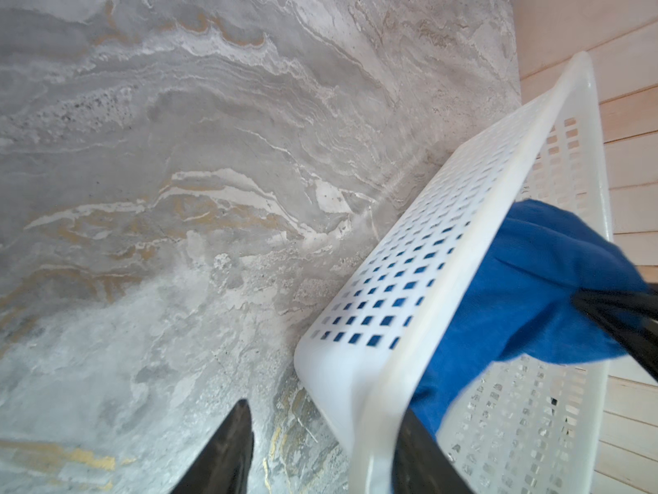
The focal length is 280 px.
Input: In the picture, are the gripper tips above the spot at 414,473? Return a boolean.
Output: true
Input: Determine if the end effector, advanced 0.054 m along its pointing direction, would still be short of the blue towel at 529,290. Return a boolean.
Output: true
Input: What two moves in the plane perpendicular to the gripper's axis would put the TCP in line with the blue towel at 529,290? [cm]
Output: right by 15.5 cm / down by 2.4 cm
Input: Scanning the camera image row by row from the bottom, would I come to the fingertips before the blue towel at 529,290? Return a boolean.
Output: true
